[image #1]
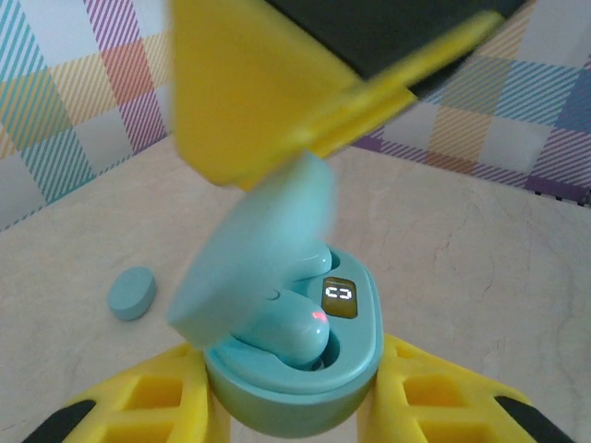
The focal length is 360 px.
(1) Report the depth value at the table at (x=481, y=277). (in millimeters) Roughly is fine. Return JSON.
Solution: {"result_mm": 426}
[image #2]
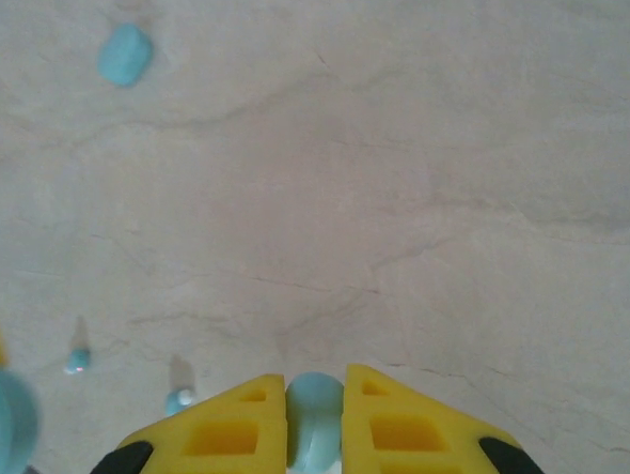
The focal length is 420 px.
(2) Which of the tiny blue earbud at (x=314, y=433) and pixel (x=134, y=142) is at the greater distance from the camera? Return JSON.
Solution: {"result": "pixel (x=134, y=142)"}
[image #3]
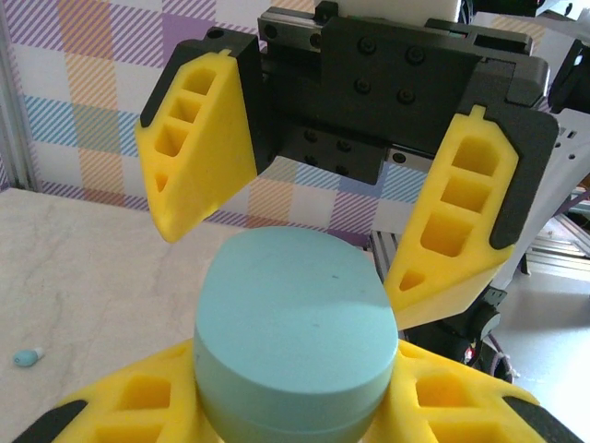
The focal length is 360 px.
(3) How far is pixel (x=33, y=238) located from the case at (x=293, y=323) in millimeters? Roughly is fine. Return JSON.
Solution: {"result_mm": 653}
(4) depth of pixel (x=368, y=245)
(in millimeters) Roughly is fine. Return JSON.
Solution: {"result_mm": 764}
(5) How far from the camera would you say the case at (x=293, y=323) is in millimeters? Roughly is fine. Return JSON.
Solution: {"result_mm": 63}
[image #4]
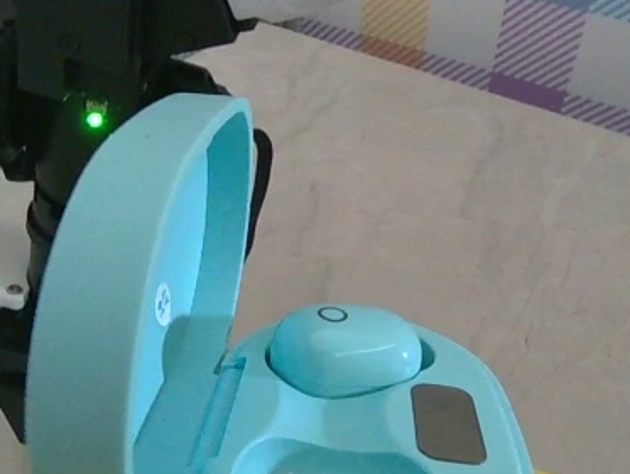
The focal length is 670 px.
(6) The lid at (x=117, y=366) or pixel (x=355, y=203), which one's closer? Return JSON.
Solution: {"result": "lid at (x=117, y=366)"}
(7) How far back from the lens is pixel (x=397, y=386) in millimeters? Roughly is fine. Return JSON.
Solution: {"result_mm": 86}
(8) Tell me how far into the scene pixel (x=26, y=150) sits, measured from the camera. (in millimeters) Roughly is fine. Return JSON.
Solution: {"result_mm": 264}
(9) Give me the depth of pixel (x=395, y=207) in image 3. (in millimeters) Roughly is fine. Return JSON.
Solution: {"result_mm": 740}
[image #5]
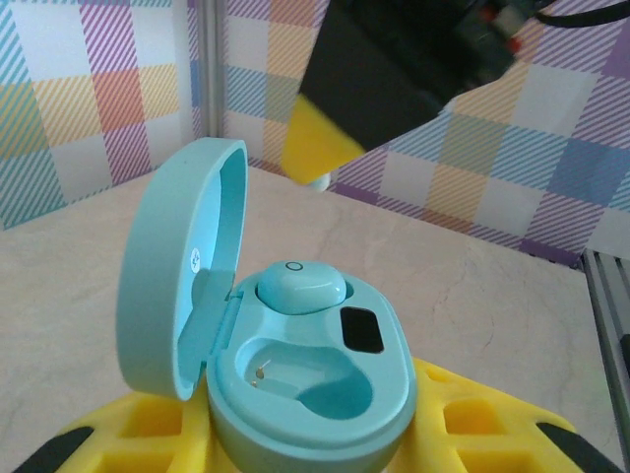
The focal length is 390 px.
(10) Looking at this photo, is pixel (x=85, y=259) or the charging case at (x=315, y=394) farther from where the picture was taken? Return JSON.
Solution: {"result": "pixel (x=85, y=259)"}
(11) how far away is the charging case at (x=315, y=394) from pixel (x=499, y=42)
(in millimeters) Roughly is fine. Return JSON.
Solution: {"result_mm": 127}
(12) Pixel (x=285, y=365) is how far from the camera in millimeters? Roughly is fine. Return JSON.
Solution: {"result_mm": 75}
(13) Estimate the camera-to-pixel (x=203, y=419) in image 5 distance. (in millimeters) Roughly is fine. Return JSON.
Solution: {"result_mm": 63}
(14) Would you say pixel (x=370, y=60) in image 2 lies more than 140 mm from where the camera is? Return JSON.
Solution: {"result": true}
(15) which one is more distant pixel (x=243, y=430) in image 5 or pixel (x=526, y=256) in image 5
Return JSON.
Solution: {"result": "pixel (x=526, y=256) in image 5"}
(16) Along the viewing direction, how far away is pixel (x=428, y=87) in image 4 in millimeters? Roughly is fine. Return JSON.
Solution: {"result_mm": 691}
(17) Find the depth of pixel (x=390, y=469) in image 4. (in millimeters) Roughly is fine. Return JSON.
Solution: {"result_mm": 74}
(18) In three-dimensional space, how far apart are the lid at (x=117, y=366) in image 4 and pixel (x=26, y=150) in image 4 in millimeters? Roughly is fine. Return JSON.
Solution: {"result_mm": 235}
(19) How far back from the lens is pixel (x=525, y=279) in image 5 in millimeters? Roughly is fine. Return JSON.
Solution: {"result_mm": 529}
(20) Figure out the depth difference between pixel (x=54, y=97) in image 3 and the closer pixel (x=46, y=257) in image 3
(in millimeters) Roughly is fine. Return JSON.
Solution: {"result_mm": 134}
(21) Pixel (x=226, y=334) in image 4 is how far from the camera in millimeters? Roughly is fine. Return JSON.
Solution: {"result_mm": 100}
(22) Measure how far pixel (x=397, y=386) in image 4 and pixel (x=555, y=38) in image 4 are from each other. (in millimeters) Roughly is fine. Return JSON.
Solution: {"result_mm": 694}
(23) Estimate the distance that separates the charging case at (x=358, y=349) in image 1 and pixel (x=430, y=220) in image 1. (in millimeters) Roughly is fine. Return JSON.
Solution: {"result_mm": 474}
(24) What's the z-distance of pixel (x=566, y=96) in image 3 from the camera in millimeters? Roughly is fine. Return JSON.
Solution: {"result_mm": 365}
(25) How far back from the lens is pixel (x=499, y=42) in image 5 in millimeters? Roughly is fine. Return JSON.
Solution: {"result_mm": 128}
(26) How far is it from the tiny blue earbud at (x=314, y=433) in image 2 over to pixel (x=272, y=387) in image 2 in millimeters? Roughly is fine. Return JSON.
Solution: {"result_mm": 12}
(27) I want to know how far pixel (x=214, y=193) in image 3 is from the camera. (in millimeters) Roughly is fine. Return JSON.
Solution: {"result_mm": 136}
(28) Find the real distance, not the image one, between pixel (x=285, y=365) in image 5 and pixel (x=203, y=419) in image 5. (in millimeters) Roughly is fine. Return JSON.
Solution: {"result_mm": 18}
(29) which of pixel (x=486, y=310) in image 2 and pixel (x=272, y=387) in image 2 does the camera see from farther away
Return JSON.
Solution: {"result": "pixel (x=486, y=310) in image 2"}
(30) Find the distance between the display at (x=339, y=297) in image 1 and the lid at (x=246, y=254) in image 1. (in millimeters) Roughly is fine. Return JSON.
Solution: {"result_mm": 38}
